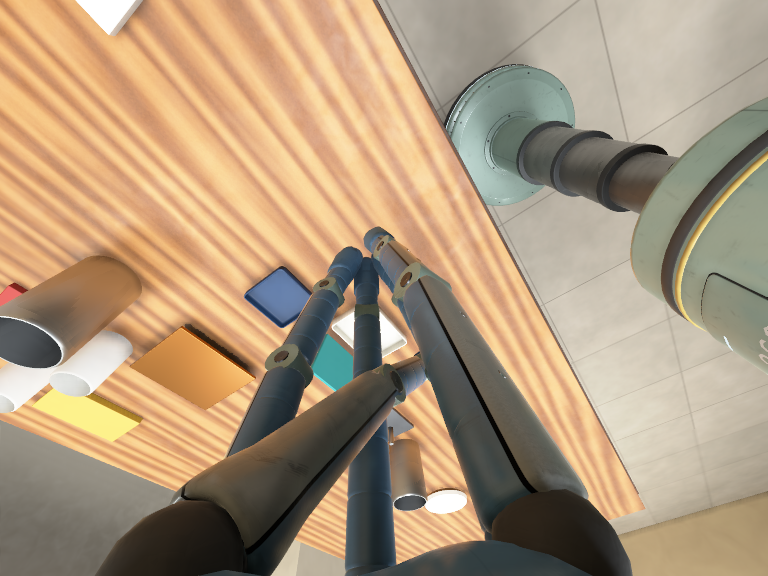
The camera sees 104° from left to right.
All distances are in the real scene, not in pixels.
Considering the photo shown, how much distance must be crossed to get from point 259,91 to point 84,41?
0.812 feet

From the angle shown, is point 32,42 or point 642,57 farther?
point 642,57

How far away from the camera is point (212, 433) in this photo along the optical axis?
94.6 centimetres

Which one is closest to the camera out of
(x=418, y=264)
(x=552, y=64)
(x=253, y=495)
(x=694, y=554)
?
(x=253, y=495)

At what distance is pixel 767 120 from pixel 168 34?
749 mm

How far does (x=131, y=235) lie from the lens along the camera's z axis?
600mm

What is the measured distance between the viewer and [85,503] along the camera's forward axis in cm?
170.8

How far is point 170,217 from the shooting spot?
0.585 meters

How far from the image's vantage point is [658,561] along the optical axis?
3377 mm

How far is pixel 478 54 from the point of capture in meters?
1.108

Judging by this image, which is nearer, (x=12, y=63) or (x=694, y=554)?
(x=12, y=63)

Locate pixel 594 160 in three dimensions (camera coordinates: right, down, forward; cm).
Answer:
(41.6, -25.2, 59.5)

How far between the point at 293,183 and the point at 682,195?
0.565m

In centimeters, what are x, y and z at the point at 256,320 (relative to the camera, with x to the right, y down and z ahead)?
(-30.7, 7.8, 72.6)

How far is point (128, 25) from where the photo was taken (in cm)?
43.7

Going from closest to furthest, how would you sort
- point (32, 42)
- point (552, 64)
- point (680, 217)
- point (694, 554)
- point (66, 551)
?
point (680, 217) → point (32, 42) → point (552, 64) → point (66, 551) → point (694, 554)

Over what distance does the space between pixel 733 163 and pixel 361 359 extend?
43.6 centimetres

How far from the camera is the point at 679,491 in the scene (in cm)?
314.9

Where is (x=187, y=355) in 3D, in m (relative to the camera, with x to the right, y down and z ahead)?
(-0.475, 0.163, 0.728)

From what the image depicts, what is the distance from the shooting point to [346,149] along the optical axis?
0.540 meters

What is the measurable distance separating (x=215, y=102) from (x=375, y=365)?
561 mm

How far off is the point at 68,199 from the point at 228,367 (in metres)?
0.457

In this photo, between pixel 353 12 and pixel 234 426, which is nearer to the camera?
pixel 353 12
